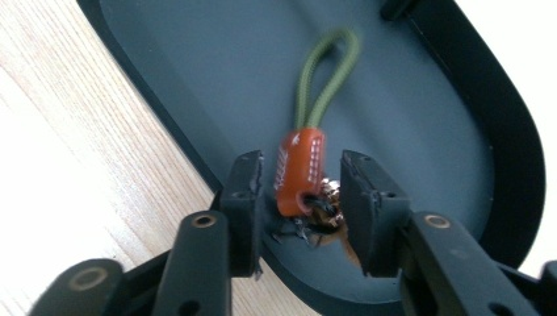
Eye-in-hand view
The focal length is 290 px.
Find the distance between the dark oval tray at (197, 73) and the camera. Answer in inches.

Around 6.4 inches.

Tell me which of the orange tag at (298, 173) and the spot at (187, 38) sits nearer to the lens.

The orange tag at (298, 173).

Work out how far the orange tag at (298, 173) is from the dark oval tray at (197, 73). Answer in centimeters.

Around 8.4 centimeters.

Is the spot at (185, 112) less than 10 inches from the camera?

Yes.

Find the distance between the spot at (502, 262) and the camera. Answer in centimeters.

Around 15.0 centimeters.

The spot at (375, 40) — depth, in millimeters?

Around 171 millimeters.

